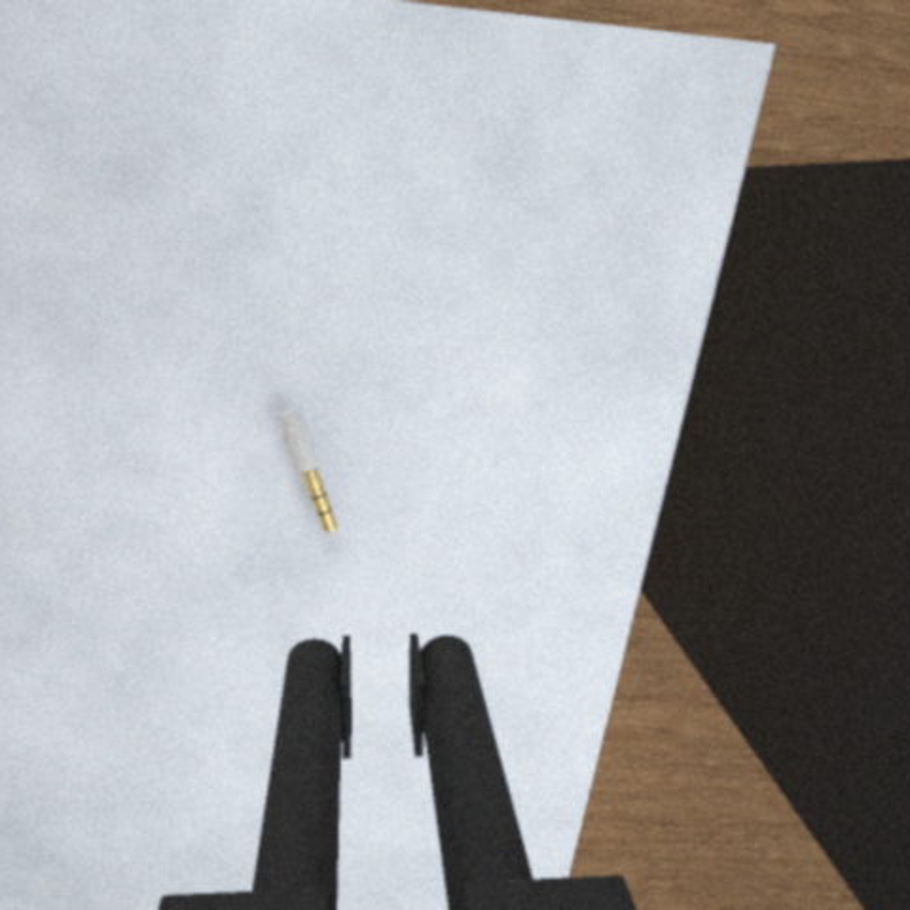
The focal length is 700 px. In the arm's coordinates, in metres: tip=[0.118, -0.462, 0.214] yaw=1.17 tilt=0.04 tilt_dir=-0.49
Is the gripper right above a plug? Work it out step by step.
Plug: at (308, 463)
Where the gripper would land: (370, 464)
Error right in the picture ≈ -0.025 m
Error up in the picture ≈ 0.005 m
Picture right, in the arm's axes = (cos(yaw), sin(yaw)) = (cos(1.17), sin(1.17)) = (0.390, 0.921)
Picture up, in the arm's axes = (-sin(yaw), cos(yaw)) = (-0.921, 0.390)
Move = error right * picture right + error up * picture up = -0.025 * (0.390, 0.921) + 0.005 * (-0.921, 0.390) = (-0.014, -0.021) m
New position = tip + move = (0.118, -0.462) + (-0.014, -0.021) = (0.104, -0.483) m
Distance to move = sqrt((-0.014)^2 + (-0.021)^2) = 0.025 m
Lined up (within 0.02 m)? 0.025 >= 0.02, so no
